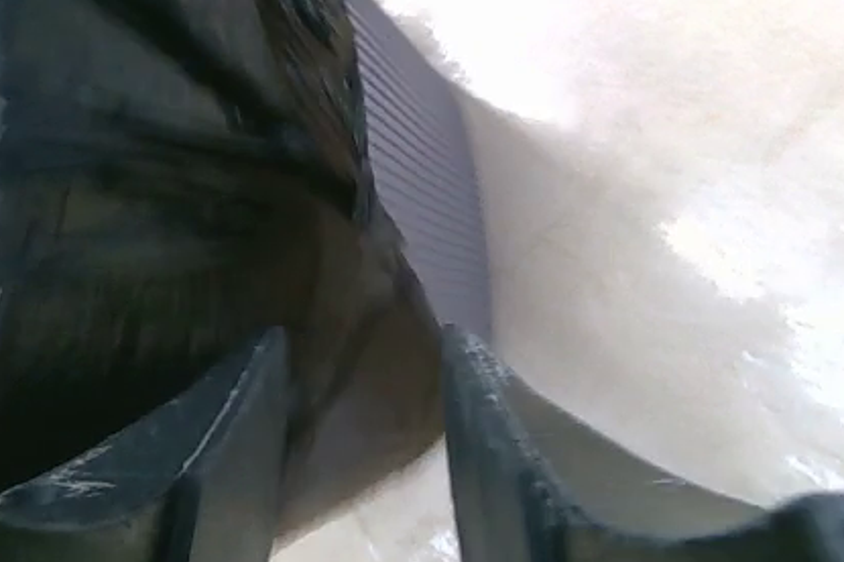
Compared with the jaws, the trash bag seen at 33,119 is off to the left.
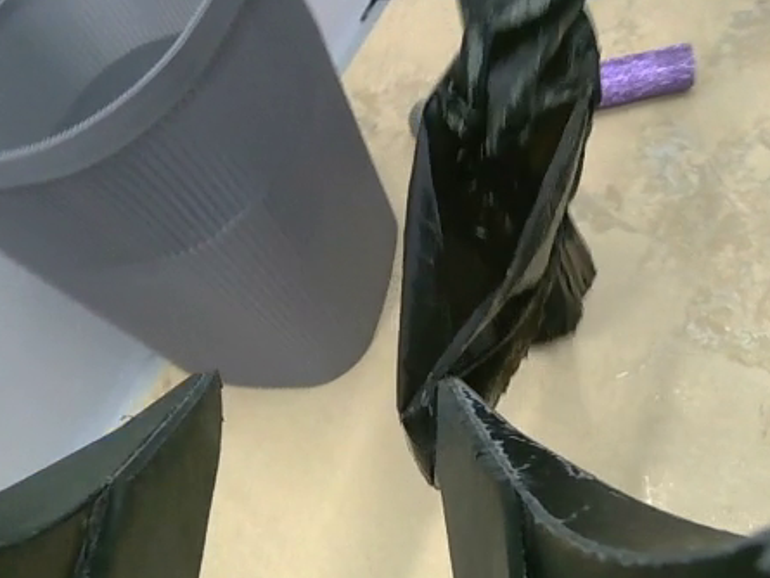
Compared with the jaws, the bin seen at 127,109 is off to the left.
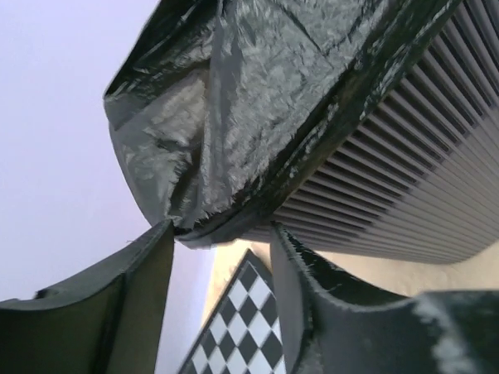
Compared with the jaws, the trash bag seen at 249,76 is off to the right.
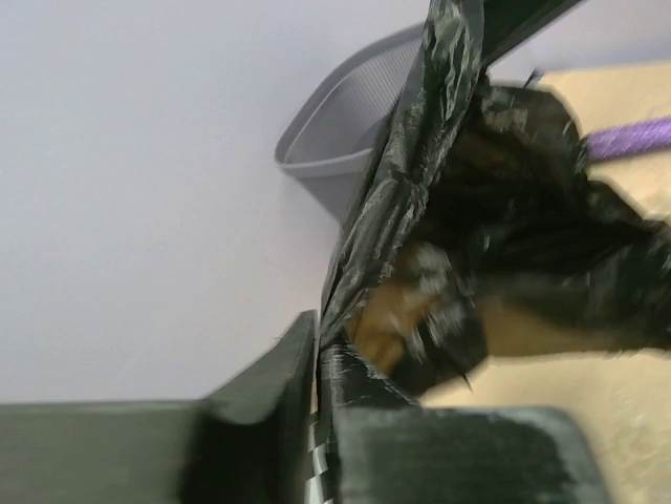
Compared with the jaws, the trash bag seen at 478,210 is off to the right.
